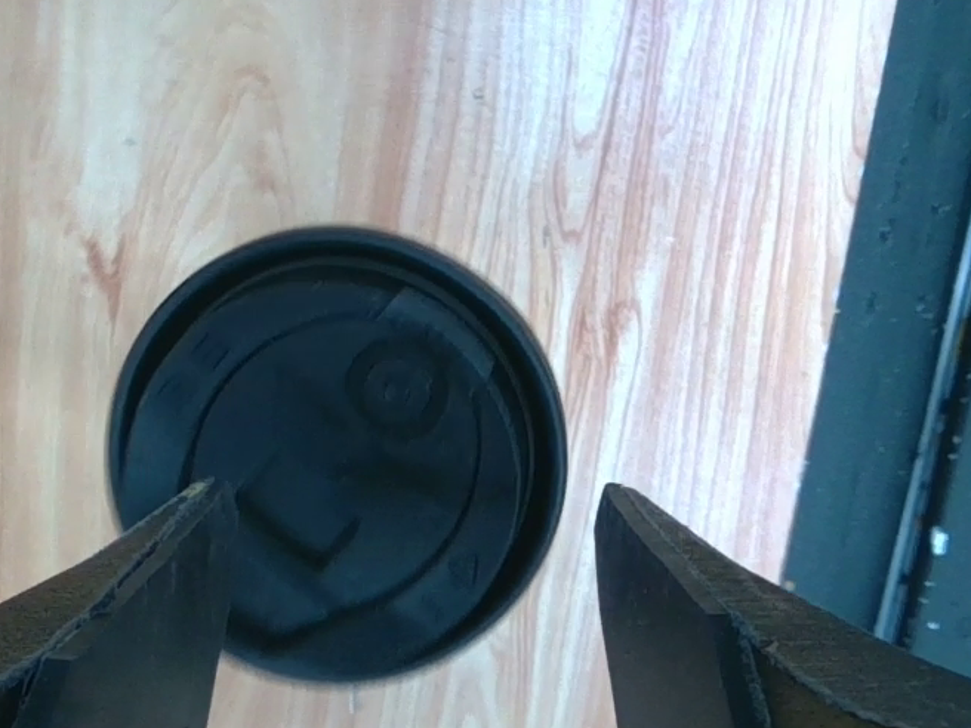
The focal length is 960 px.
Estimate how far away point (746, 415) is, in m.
0.27
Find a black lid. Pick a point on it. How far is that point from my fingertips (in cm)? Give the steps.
Where the fingertips would meet: pixel (414, 512), depth ≈ 14.9 cm
Black lid: pixel (336, 382), depth ≈ 16.8 cm
Forward = object depth - fingertip depth = 16.8 - 14.9 = 1.9 cm
Right of the fingertips ≈ -1.4 cm
Down from the fingertips ≈ -2.0 cm
Straight-line distance = sqrt(forward^2 + right^2 + down^2) = sqrt(1.9^2 + (-1.4)^2 + (-2.0)^2) = 3.1 cm
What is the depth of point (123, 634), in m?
0.09
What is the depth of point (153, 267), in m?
0.27
